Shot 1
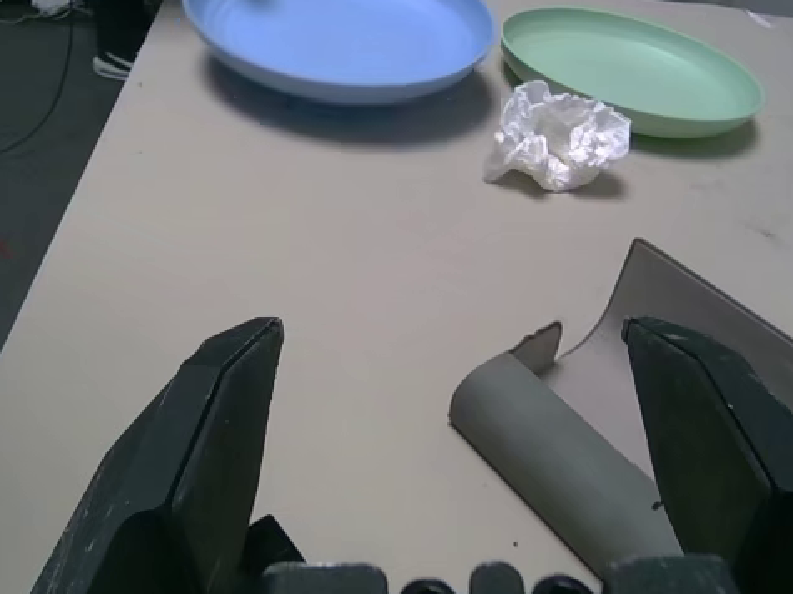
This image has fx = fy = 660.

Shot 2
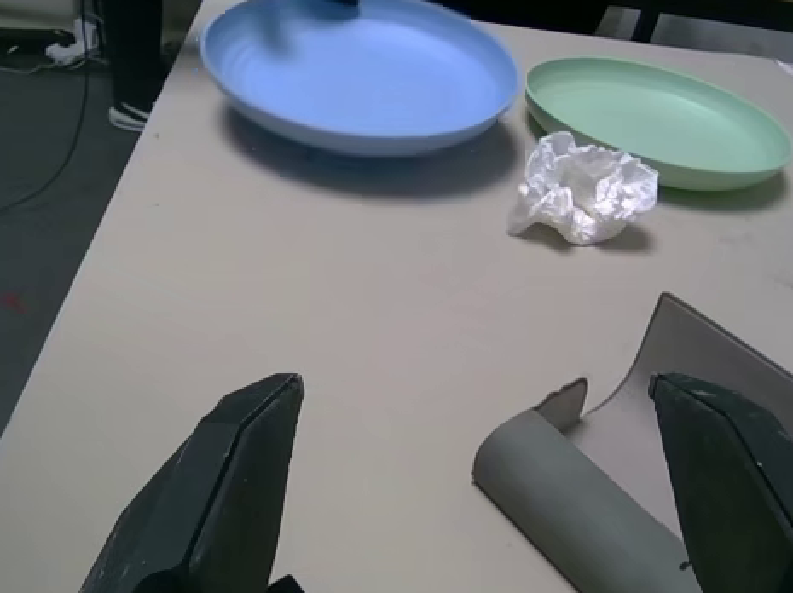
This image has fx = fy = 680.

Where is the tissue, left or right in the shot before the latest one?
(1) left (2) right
2
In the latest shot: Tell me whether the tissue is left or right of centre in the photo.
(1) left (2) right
2
